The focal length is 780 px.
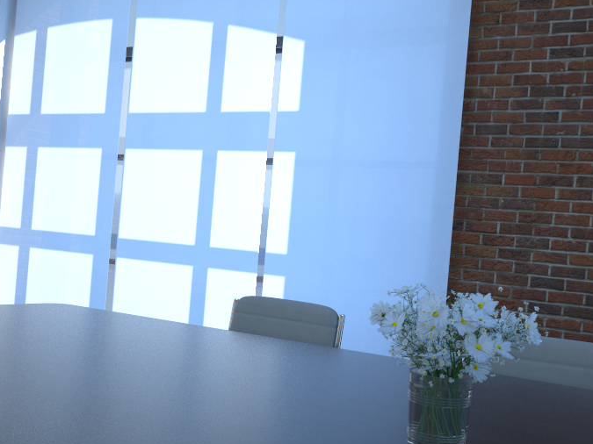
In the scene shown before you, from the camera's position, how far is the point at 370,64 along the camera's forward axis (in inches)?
176

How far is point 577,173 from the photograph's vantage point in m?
3.86

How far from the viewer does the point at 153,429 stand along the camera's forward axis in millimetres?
1412

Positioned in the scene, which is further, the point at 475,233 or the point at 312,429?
the point at 475,233

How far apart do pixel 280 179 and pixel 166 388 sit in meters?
3.07

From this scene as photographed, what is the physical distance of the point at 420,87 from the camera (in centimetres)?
430

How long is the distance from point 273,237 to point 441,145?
1.20 m

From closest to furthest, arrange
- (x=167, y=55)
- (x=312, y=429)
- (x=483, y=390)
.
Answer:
(x=312, y=429) → (x=483, y=390) → (x=167, y=55)

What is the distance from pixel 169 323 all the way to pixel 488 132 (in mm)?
2094

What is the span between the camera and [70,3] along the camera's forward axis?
5.91m

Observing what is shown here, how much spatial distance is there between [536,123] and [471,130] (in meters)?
0.36

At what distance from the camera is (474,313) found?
1.32m

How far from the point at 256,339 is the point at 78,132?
3540mm

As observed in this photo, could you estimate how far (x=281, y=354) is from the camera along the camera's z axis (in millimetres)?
2420

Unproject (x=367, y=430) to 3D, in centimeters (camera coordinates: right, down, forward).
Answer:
(14, 41, 151)

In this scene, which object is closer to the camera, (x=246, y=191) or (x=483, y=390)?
(x=483, y=390)

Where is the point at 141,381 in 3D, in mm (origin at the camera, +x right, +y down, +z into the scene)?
(-363, 374, 1841)

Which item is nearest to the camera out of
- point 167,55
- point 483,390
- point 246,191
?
point 483,390

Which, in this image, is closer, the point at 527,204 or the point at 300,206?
the point at 527,204

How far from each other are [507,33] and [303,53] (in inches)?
49.1

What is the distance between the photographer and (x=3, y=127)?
6.32 metres

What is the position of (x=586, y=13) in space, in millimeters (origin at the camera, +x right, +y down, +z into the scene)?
(1470, -1059, 3892)

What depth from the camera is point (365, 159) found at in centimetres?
446
